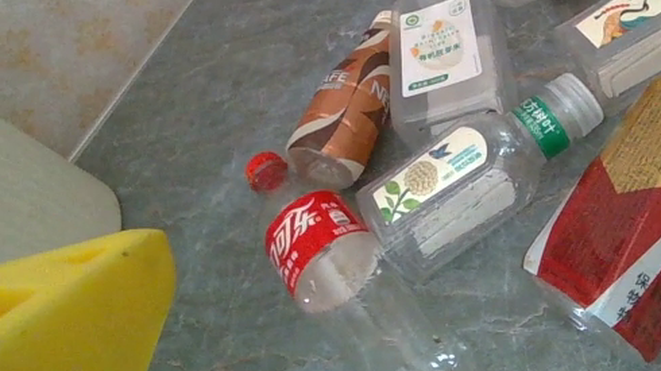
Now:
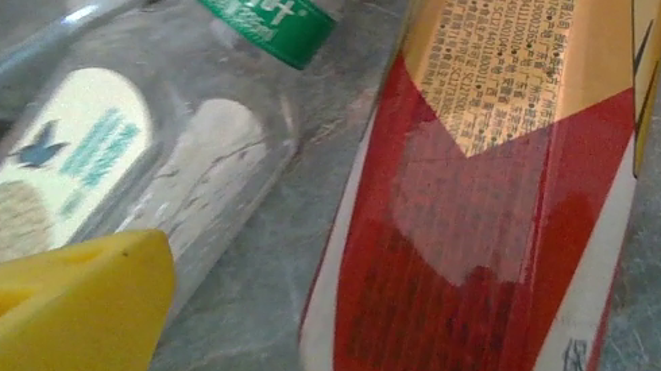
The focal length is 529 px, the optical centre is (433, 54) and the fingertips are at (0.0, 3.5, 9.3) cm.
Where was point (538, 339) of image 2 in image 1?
[628, 265]
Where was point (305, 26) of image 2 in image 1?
[557, 138]
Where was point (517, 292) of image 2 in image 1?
[624, 244]
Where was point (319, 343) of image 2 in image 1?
[538, 249]
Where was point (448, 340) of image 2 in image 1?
[591, 256]
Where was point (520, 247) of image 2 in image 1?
[630, 228]
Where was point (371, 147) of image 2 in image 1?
[579, 184]
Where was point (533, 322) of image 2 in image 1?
[627, 257]
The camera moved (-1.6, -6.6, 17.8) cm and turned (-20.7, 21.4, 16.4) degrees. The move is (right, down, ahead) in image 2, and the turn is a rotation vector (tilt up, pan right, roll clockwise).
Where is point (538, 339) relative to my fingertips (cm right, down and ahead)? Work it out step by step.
In image 1: (628, 265)
Lens distortion: small
Corrected for the turn = (628, 265) rotated by (20.7, -21.4, -16.4) degrees = (437, 29)
Disparity in y = 29 - 339 = -310 px
Pixels from centre = 29 - 54 = -25 px
Depth = (focal length * move down - pixels from centre * move ahead) / disparity = (529 * (-6.6) - (-25) * 17.8) / (-310) = (-3491.4 - (-445)) / (-310) = -3046.4 / (-310) = 9.8 cm
Right of the camera = (x - centre x) * depth / focal length = (538 - 433) * 9.8 / 529 = 1.9 cm
Down from the camera = (y - centre y) * depth / focal length = (339 - 54) * 9.8 / 529 = 5.3 cm
From the fingertips = (right, down, depth) - fingertips = (1.9, 5.3, 9.8) - (0.0, 3.5, 9.3) = (1.9, 1.8, 0.5) cm
Would the fingertips close on that exact spot? no
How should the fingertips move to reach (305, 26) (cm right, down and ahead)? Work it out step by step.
In image 1: (557, 138)
Lens distortion: small
Corrected for the turn = (557, 138) rotated by (20.7, -21.4, -16.4) degrees = (348, -65)
Disparity in y = -65 - 26 = -91 px
Pixels from centre = -65 - 54 = -119 px
Depth = (focal length * move down - pixels from centre * move ahead) / disparity = (529 * (-6.6) - (-119) * 17.8) / (-91) = (-3491.4 - (-2118.2)) / (-91) = -1373.2 / (-91) = 15.1 cm
Right of the camera = (x - centre x) * depth / focal length = (305 - 433) * 15.1 / 529 = -3.7 cm
Down from the camera = (y - centre y) * depth / focal length = (26 - 54) * 15.1 / 529 = -0.8 cm
From the fingertips = (right, down, depth) - fingertips = (-3.7, -0.8, 15.1) - (0.0, 3.5, 9.3) = (-3.7, -4.3, 5.8) cm
Would the fingertips close on that exact spot? no
